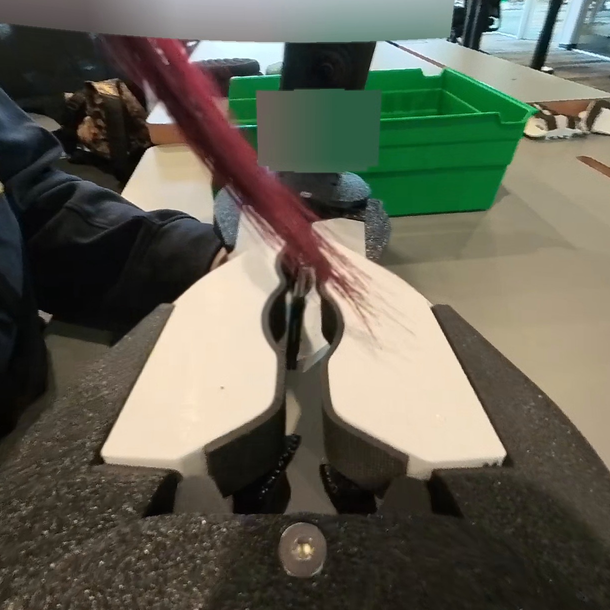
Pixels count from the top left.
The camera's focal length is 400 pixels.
Between point column 581, row 320 and point column 230, row 251, what's closest to the camera? Tell me briefly.
Pretty sure it's point column 230, row 251.

which one is more distant point column 176, row 419 or point column 80, row 341
Tell me briefly.
Point column 80, row 341 is deeper.

Where along the depth axis is point column 75, row 189, counting from the camera? Tell me briefly.
Somewhere near 291 mm.

How much distance lies between point column 230, row 251 and point column 222, row 360, point to point? Tell me briefly.
The distance is about 103 mm.

Depth-wise, which is further back, point column 222, row 360 or point column 230, row 577? Tell me briefly.
The farther one is point column 222, row 360.

